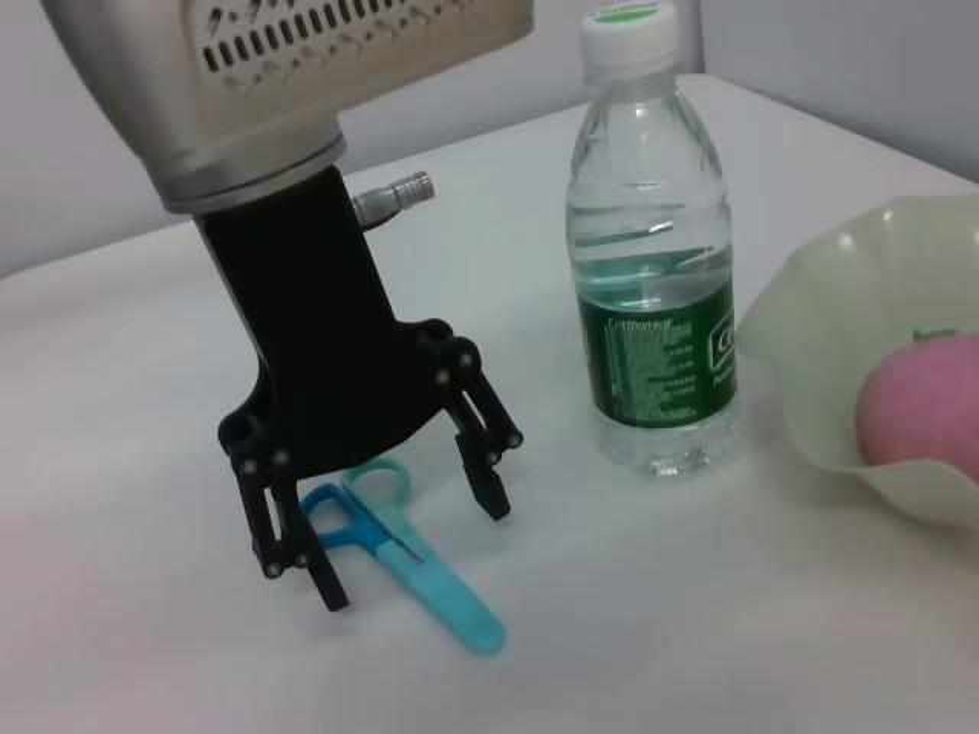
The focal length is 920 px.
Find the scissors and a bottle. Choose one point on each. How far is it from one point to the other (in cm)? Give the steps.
Scissors: at (415, 571), depth ≈ 34.9 cm
Bottle: at (657, 292), depth ≈ 32.8 cm
Offset in the image plane ≈ 13.5 cm
Depth offset = 34.9 - 32.8 = 2.1 cm
Straight-line distance = √(offset in the image plane² + depth offset²) = √(13.5² + 2.1²) = 13.7 cm
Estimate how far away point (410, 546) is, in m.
0.360
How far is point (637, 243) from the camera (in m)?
0.322
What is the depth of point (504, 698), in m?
0.303
